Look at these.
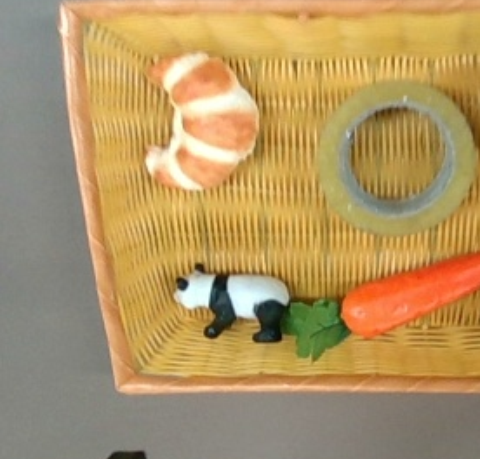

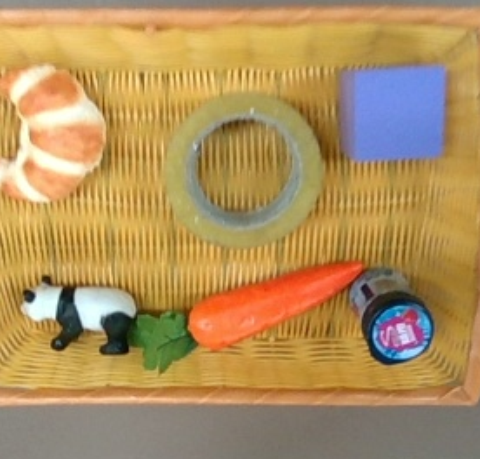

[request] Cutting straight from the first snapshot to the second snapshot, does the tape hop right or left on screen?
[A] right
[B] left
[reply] B
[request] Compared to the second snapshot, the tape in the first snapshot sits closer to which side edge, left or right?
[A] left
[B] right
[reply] B
